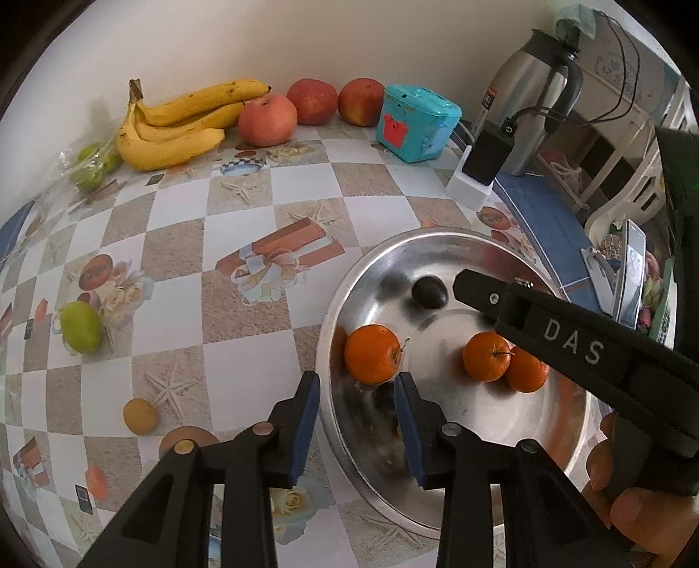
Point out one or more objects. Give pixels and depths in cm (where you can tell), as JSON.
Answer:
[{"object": "kettle", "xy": [534, 92]}, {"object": "blurred dark plum", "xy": [387, 405]}, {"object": "green fruit", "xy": [81, 326]}, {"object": "small brown fruit", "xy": [139, 415], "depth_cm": 11.9}, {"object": "teal box", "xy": [417, 122], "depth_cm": 24.0}, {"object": "steel bowl", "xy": [349, 441], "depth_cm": 13.1}]

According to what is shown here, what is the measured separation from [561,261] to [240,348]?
376 mm

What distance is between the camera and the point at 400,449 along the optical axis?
155 millimetres

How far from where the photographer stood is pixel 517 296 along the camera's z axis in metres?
0.069

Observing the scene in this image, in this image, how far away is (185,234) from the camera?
0.657 feet

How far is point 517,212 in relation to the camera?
11.62 inches

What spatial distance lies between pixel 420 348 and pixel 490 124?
24.5 centimetres

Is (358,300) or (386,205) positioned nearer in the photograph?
(358,300)

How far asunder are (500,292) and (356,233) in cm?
14.3

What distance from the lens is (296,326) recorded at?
184 mm

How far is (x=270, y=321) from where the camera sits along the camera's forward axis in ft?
0.597

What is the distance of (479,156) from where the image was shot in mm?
230

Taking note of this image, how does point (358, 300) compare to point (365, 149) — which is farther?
point (365, 149)

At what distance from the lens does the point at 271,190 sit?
236mm

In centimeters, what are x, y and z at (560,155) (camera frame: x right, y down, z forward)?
(45.8, -33.8, 39.0)

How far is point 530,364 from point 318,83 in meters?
0.405

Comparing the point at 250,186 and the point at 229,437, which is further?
the point at 250,186

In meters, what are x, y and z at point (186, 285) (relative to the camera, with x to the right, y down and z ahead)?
(-0.132, -0.017, 0.182)
